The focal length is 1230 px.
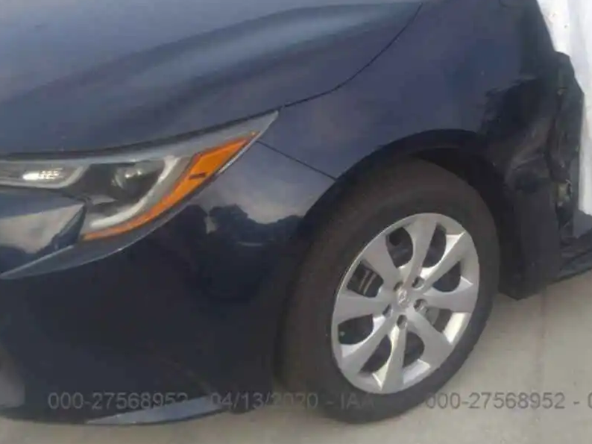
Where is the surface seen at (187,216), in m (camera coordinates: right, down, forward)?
(-0.25, -0.02, 2.95)

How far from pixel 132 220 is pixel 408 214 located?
746 mm

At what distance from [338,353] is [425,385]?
375mm

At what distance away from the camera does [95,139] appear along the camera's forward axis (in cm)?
296

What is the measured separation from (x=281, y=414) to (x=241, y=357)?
0.52 metres

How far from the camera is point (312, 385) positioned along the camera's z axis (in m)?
3.26

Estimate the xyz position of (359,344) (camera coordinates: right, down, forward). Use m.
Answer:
(0.17, 0.33, 3.33)

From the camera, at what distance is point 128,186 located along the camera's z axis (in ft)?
9.68

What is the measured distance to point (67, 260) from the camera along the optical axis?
2.92m

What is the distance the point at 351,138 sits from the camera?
10.1ft

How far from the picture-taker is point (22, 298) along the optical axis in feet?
9.65

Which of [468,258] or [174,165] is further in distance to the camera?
[468,258]

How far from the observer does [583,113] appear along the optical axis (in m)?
3.57

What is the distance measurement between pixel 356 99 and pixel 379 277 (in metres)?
0.50

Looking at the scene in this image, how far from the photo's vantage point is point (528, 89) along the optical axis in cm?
344

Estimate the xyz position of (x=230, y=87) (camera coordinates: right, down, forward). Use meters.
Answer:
(-0.16, -0.33, 3.04)

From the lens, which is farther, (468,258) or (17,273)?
(468,258)

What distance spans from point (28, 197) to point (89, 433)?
85 cm

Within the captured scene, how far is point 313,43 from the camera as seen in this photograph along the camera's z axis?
125 inches

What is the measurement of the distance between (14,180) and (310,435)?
111 cm
